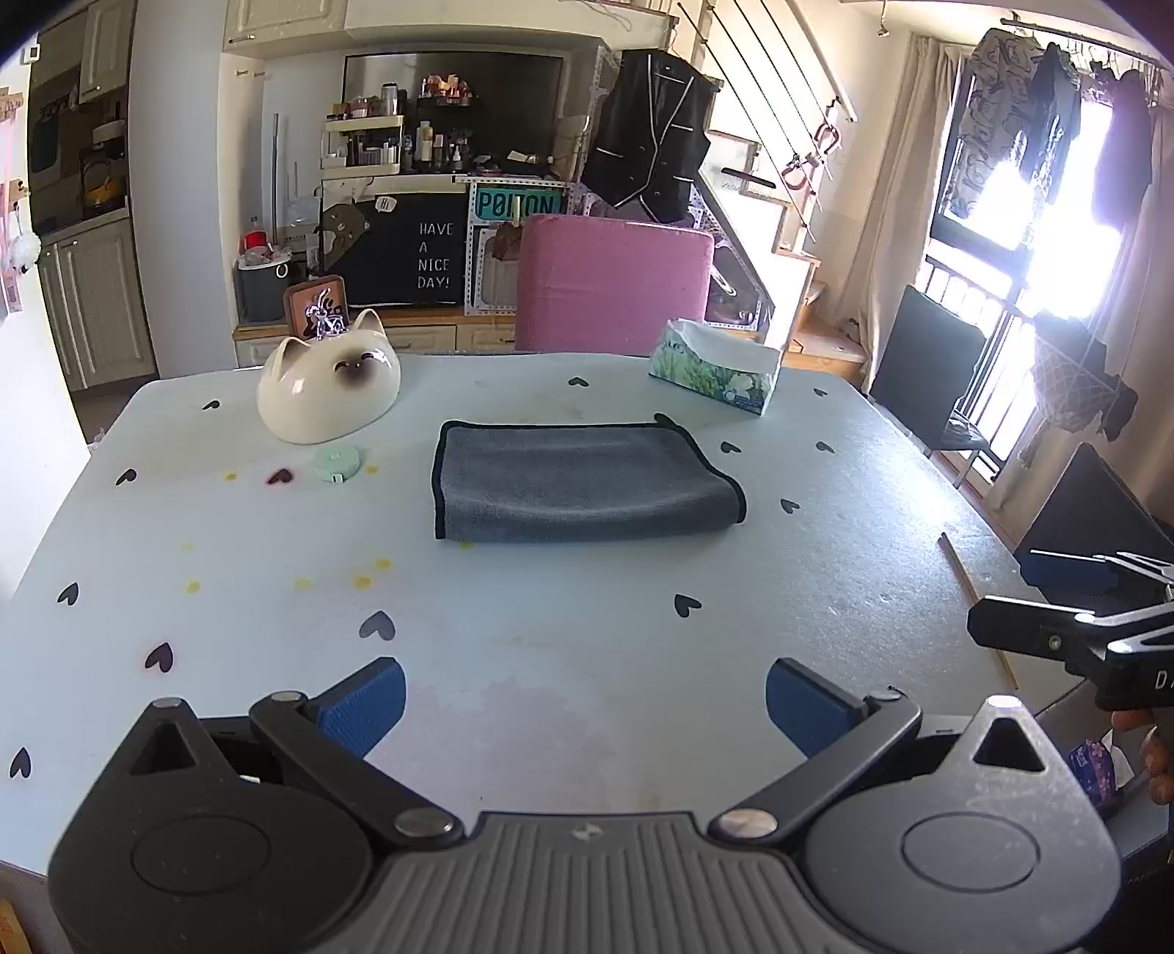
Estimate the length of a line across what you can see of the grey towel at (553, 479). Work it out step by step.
Physical size ≈ 29.2 cm
Edge pixels: (431, 484), (727, 474)
Size in the image = √((727 − 431)² + (484 − 474)²) = 296 px
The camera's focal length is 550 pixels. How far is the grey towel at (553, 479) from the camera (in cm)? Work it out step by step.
Distance from the camera = focal length × physical size / size in the image = 550 × 29.2 / 296 = 54.3 cm
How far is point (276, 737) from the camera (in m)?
0.077
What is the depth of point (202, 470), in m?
0.485
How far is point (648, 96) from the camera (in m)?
1.512
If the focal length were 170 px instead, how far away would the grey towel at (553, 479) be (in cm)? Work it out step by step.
Distance from the camera = focal length × physical size / size in the image = 170 × 29.2 / 296 = 16.8 cm
